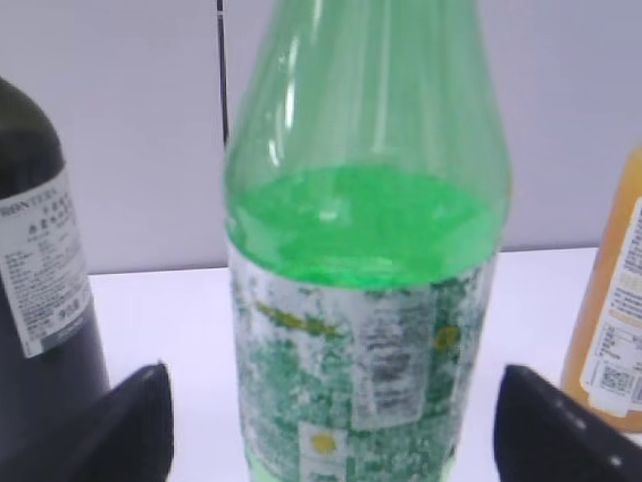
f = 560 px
jaw tip to the wine bottle at (30, 363) distance ... 134 mm
